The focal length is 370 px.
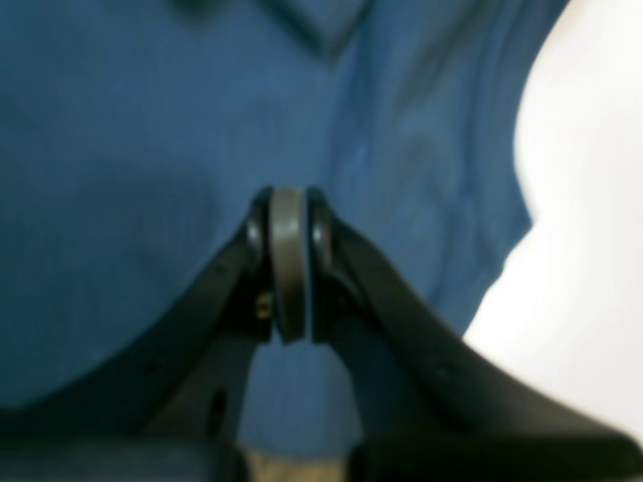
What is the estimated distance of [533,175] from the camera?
0.603 ft

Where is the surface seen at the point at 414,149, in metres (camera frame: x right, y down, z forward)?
(0.041, -0.041, 0.167)

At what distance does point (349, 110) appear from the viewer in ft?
0.53

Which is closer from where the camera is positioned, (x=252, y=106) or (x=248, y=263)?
(x=248, y=263)

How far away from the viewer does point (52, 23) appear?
138mm

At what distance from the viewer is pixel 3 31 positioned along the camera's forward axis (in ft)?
0.44

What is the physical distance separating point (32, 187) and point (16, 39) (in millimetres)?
58

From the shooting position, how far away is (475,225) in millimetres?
175

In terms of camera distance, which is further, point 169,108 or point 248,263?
point 169,108

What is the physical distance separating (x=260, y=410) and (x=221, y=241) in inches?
3.11

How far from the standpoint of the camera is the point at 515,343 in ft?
0.62

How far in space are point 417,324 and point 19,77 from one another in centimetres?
17.3

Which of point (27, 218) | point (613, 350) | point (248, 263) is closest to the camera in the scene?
point (248, 263)

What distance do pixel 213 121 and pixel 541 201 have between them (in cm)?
15.9

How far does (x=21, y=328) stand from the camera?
14.4 cm

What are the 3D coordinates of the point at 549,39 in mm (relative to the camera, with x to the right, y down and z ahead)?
(108, -96, 180)

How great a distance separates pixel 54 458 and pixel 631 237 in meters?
0.25

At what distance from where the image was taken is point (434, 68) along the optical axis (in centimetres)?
16.5

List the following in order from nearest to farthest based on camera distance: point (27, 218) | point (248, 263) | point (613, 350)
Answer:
point (248, 263) → point (27, 218) → point (613, 350)

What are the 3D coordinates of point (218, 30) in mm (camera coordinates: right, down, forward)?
(-43, -88, 150)

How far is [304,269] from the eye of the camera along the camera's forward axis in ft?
0.31

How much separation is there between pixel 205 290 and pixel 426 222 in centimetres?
12.2
